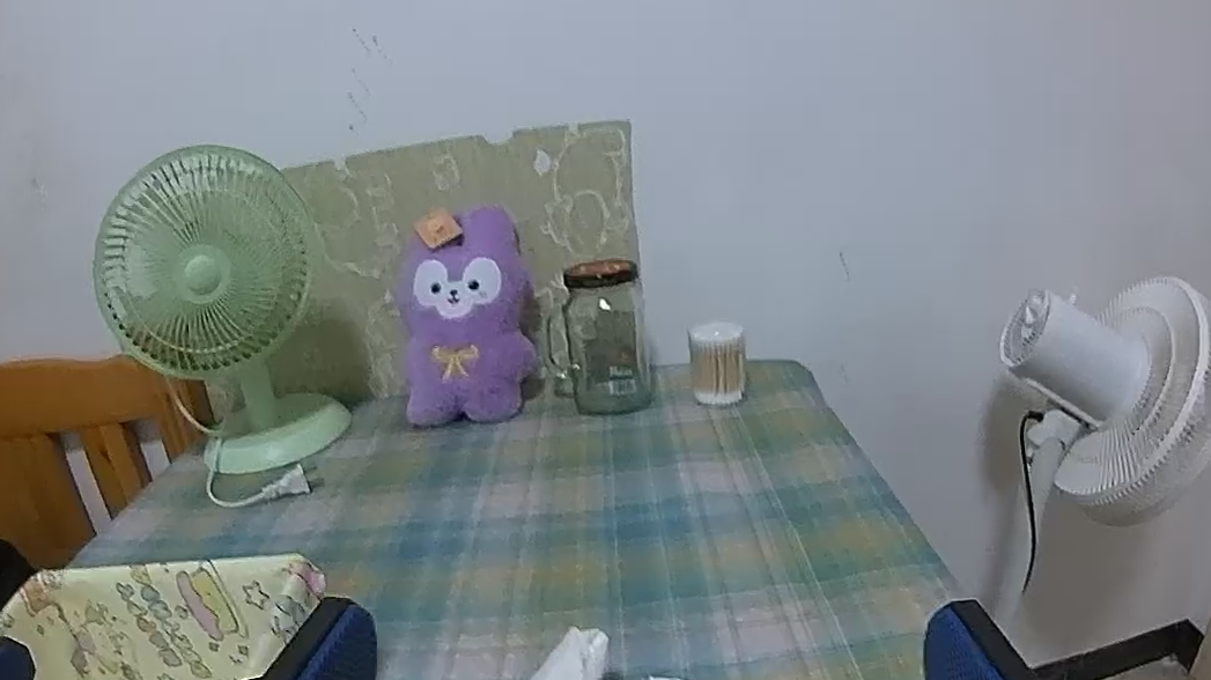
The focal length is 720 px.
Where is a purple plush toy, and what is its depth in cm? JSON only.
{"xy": [465, 319], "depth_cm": 67.5}
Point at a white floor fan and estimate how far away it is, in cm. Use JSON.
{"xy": [1130, 400], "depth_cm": 63.0}
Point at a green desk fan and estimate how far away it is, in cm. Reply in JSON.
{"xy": [205, 296], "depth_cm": 53.0}
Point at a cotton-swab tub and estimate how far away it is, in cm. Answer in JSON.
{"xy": [720, 366], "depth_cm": 68.3}
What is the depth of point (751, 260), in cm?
77.0
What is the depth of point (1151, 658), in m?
1.106
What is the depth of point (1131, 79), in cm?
69.5
